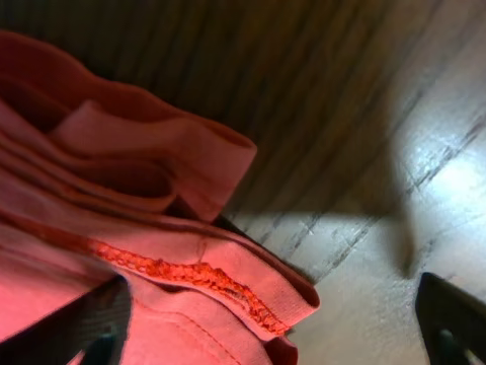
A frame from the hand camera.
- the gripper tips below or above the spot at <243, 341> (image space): Above
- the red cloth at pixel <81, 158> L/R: Left
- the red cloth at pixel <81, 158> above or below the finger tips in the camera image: Above
